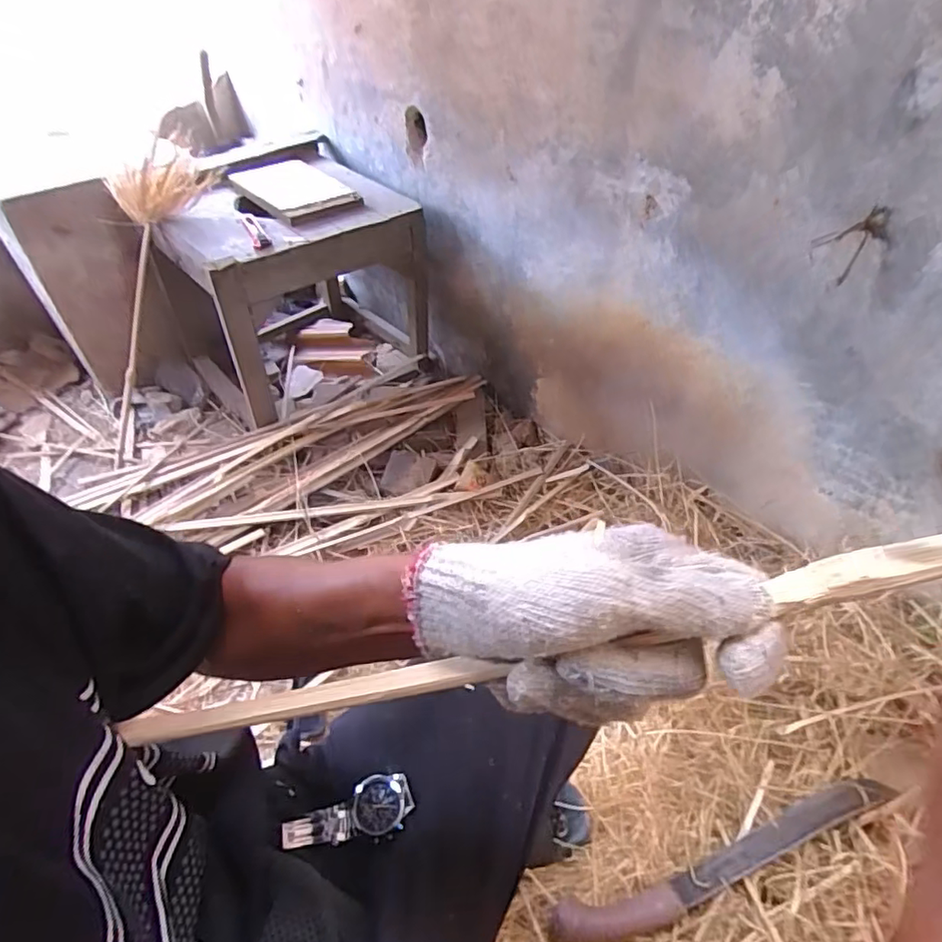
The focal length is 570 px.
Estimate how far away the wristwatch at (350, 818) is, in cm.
40.8
